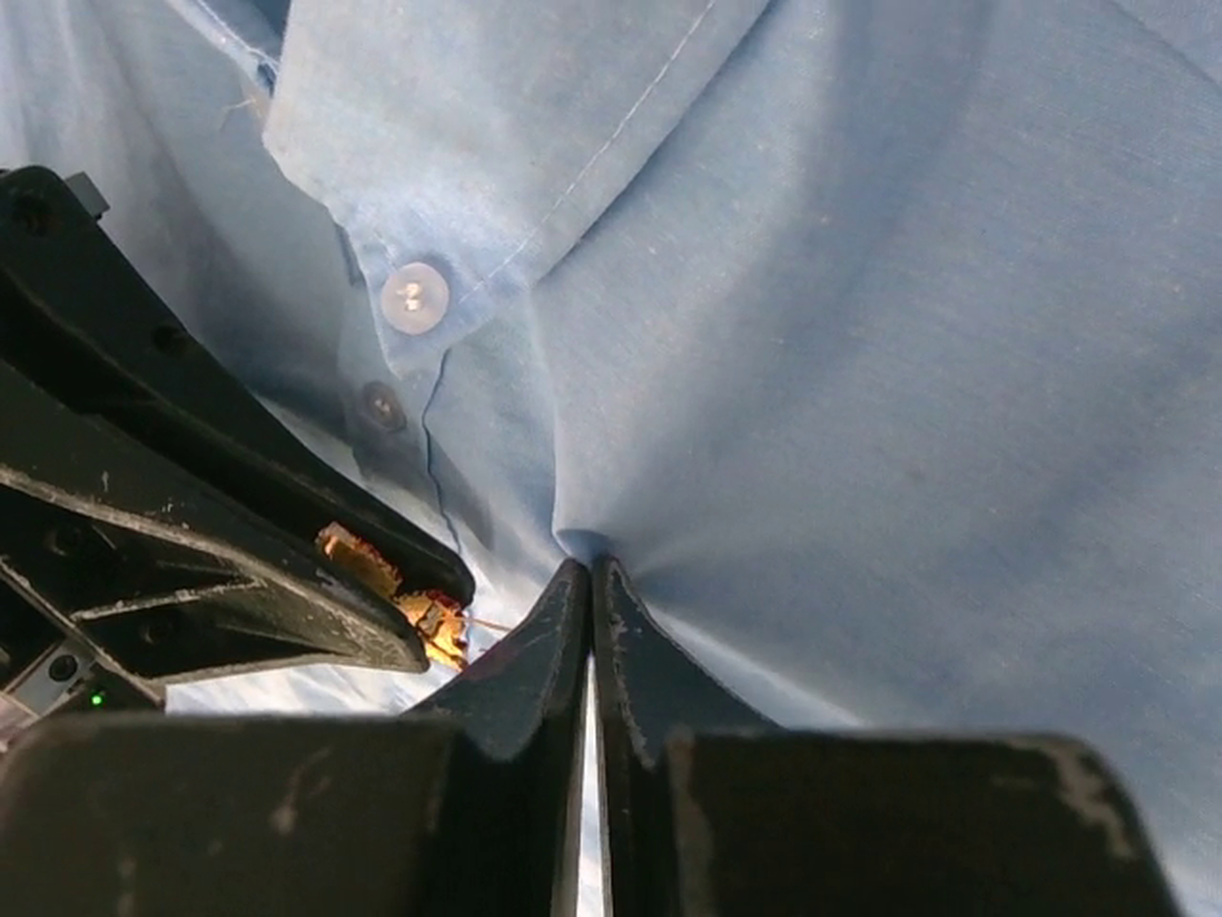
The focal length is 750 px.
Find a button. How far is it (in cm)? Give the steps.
Pixel: (413, 295)
Edge pixels: (392, 276), (438, 321)
Size in pixels = sqrt((438 - 392)**2 + (321 - 276)**2) = 64 px
True size ~ 1.2 cm
Depth = focal length * true size / size in pixels = 750 * 1.2 / 64 = 14.1 cm
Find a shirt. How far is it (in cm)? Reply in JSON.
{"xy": [821, 316], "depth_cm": 11.1}
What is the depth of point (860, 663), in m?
0.141
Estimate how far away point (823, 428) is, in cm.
12.0
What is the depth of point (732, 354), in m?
0.120
